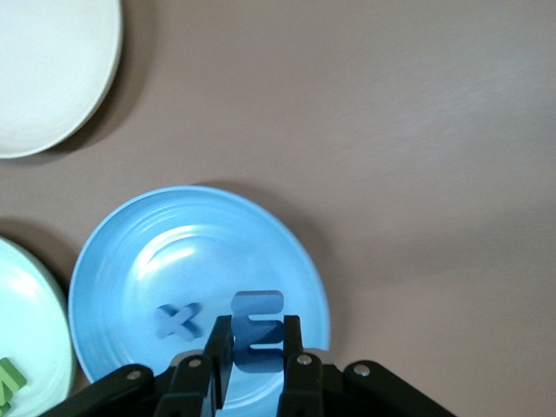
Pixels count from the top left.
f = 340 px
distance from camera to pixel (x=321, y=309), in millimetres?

approx. 244mm

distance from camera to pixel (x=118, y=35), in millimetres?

approx. 256mm

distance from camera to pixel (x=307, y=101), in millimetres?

approx. 251mm

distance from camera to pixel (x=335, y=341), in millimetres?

approx. 263mm

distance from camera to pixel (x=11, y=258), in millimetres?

approx. 294mm

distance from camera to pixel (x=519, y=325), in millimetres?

approx. 242mm

